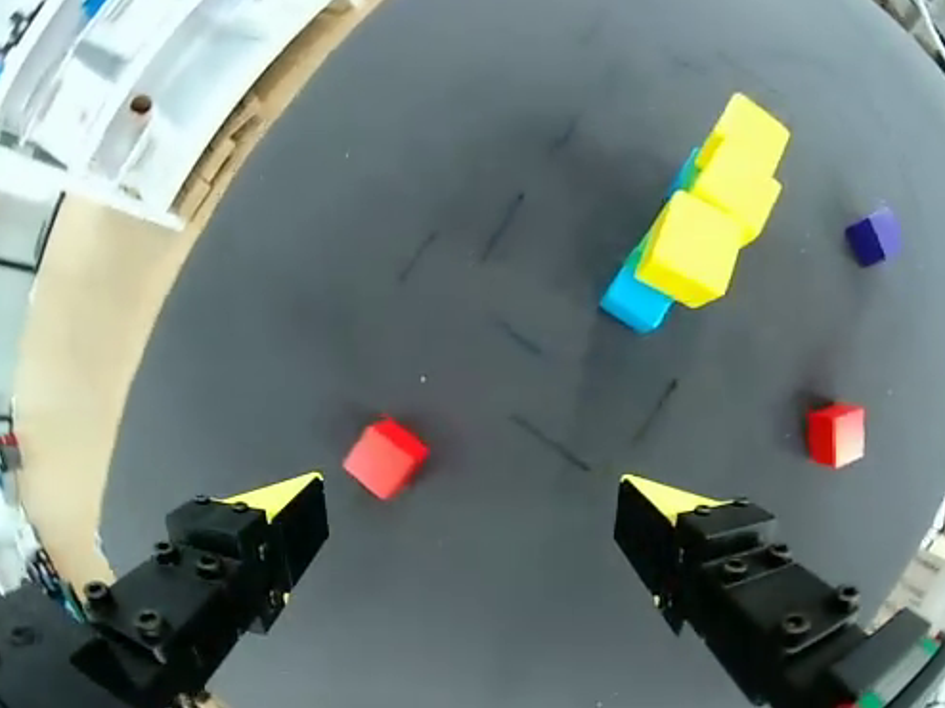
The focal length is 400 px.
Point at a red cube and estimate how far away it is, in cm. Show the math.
Pixel: (387, 454)
Edges: (360, 439), (411, 477)
Apparent span = sqrt((411 - 360)**2 + (477 - 439)**2) = 64 px
Actual span ~ 3.3 cm
Distance = focal length * actual span / apparent span = 400 * 3.3 / 64 = 20.6 cm
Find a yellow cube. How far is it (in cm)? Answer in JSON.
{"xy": [727, 182], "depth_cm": 12.0}
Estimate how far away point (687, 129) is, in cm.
20.7
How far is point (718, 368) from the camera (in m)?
0.195
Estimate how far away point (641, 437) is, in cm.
20.1
